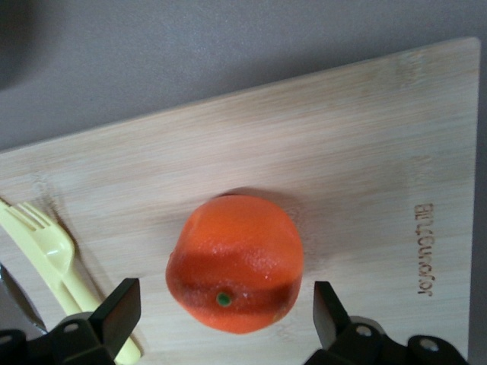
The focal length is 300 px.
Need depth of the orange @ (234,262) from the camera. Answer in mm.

~138 mm.

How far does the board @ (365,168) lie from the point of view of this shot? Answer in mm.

~168 mm.

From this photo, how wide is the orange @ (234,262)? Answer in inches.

~2.7 in.

